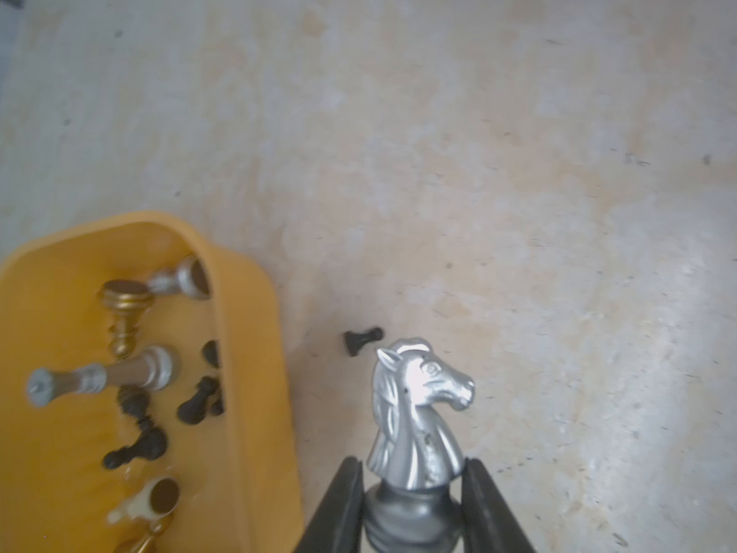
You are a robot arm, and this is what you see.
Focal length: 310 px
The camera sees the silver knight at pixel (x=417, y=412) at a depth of 7.8 cm.
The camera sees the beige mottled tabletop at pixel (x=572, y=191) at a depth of 16.5 cm.
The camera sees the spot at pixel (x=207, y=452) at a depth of 22.0 cm.
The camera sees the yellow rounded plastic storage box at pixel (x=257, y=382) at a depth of 17.7 cm.
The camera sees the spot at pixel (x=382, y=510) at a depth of 7.4 cm.
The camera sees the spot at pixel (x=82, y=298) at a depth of 23.5 cm.
